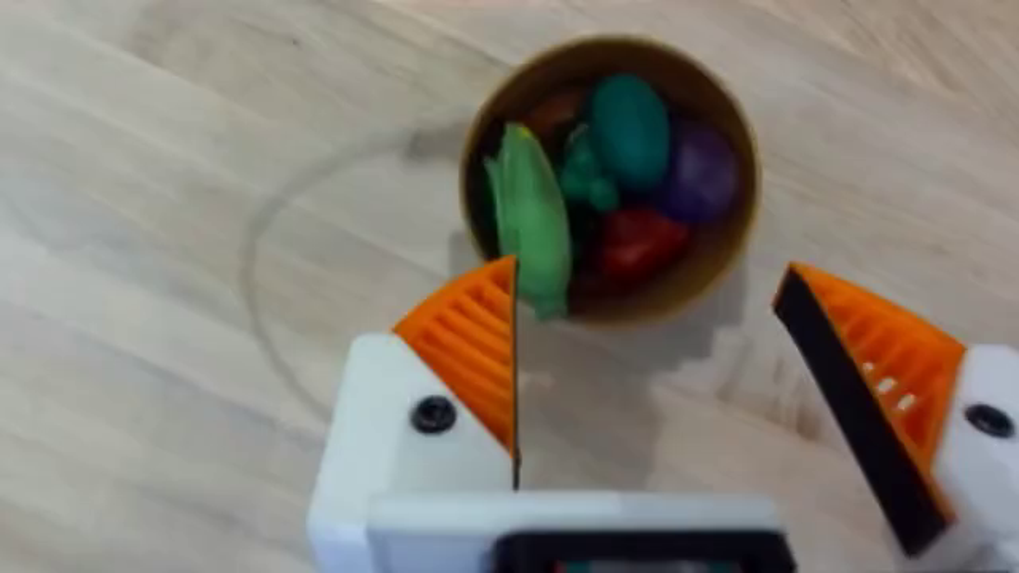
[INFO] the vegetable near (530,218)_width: 3.7 cm
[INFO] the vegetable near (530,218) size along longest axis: 10.4 cm
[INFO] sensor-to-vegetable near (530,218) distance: 28.3 cm
